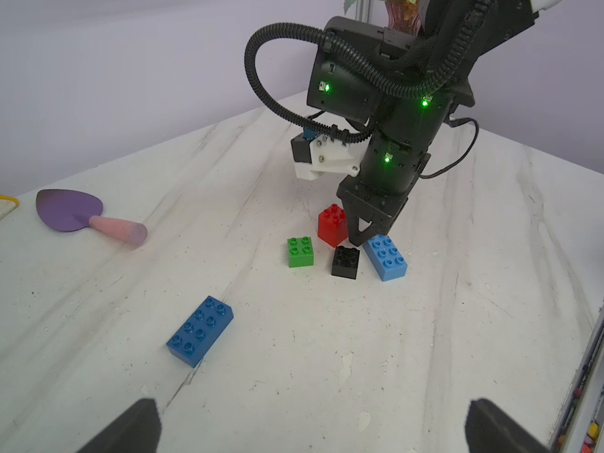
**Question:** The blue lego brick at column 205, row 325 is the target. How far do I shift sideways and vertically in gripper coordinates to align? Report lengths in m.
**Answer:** Shift 0.120 meters to the left and 0.137 meters down.

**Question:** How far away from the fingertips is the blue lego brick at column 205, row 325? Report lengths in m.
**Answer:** About 0.266 meters.

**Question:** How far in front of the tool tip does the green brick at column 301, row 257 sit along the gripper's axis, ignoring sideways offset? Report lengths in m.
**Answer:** About 0.290 meters along the axis.

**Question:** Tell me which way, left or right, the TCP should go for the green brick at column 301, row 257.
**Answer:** Left.

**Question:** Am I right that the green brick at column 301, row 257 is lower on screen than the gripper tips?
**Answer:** No.

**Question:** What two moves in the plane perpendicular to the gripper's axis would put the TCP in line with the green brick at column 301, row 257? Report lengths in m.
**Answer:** To center the green brick at column 301, row 257 on the tool axis, the gripper moves 0.023 meters to the left and 0.115 meters down.

